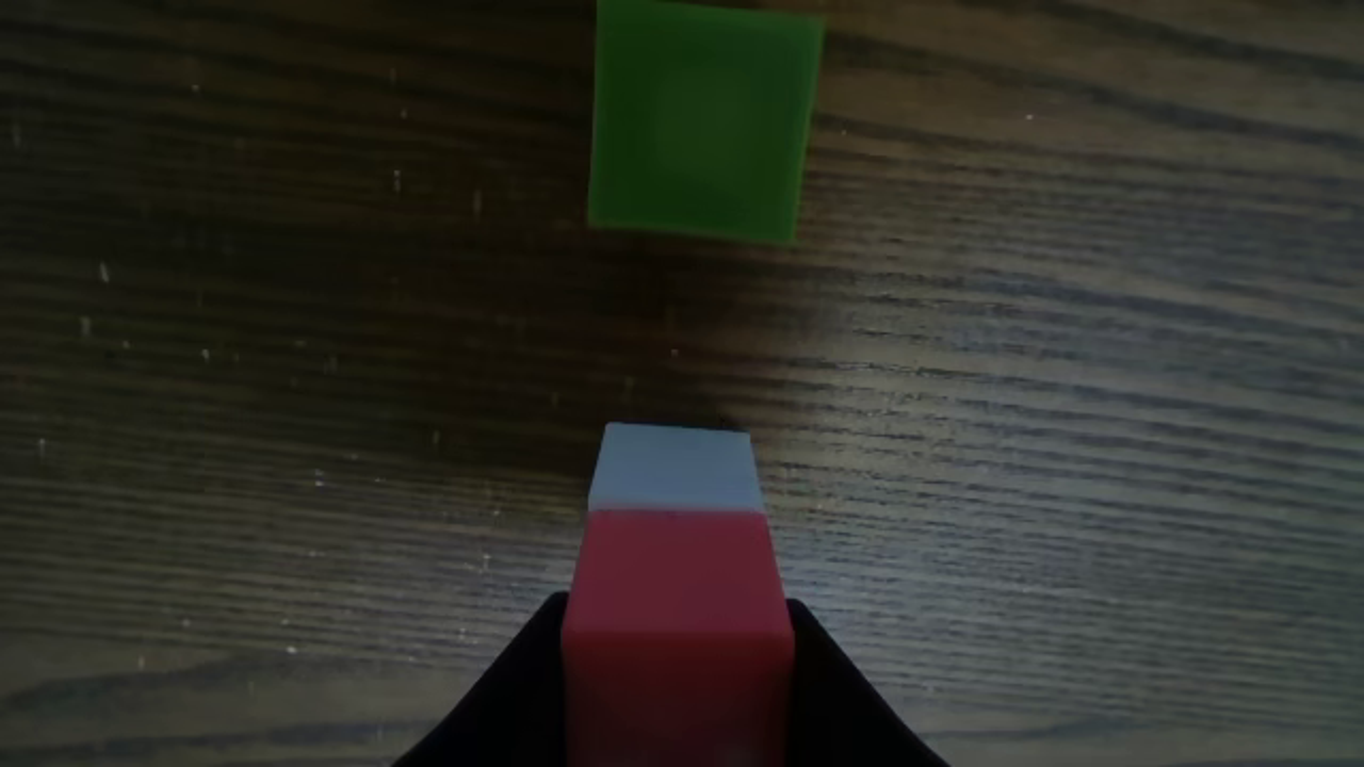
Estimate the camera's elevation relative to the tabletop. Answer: The camera is 4.5 inches above the tabletop.
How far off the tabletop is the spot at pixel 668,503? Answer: The spot at pixel 668,503 is 1.0 inches above the tabletop.
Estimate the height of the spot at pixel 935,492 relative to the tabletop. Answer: Relative to the tabletop, the height of the spot at pixel 935,492 is 0.0 inches.
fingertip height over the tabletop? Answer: The tool tip's height over the tabletop is 1.4 inches.
